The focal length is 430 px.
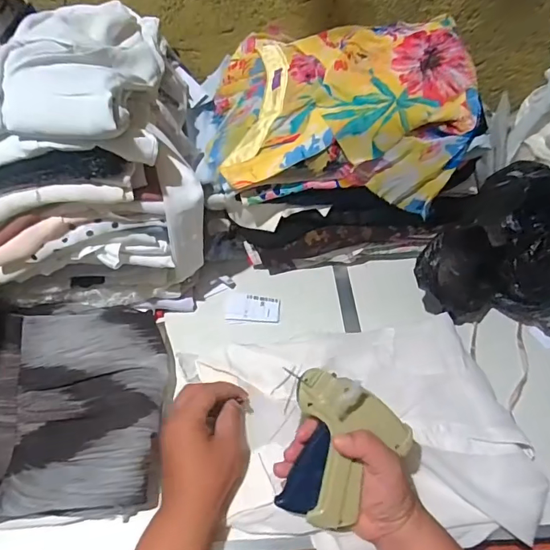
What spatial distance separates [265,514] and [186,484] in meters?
0.086

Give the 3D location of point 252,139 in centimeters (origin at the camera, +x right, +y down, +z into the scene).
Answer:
(-2.7, -16.5, 52.9)

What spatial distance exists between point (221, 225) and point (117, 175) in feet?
0.735

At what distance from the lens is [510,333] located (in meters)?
0.588

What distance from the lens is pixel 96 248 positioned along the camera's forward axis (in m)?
0.467

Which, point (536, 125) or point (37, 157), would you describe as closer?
point (37, 157)

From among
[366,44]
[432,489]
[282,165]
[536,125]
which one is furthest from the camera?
[536,125]

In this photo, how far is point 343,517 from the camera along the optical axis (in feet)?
1.256

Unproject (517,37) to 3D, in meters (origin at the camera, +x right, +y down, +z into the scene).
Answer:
(0.367, -0.360, 0.658)

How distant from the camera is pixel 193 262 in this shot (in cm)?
54.9

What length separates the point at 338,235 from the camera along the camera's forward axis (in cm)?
60.0

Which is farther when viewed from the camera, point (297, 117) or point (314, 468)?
point (297, 117)

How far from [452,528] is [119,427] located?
13.13 inches

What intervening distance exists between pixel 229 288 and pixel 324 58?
1.095 feet

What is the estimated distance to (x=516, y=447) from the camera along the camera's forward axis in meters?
0.450

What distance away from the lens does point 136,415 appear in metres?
0.435

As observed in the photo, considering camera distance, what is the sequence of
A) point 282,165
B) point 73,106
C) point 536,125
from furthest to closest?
point 536,125 → point 282,165 → point 73,106

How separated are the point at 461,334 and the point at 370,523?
27.9 cm

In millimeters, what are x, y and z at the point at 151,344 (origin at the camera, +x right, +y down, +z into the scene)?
(-144, 81, 506)

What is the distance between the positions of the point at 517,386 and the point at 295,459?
309 millimetres

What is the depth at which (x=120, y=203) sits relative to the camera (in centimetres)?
44.3

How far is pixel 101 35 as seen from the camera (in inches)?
20.72

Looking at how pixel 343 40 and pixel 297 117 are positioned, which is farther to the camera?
pixel 343 40
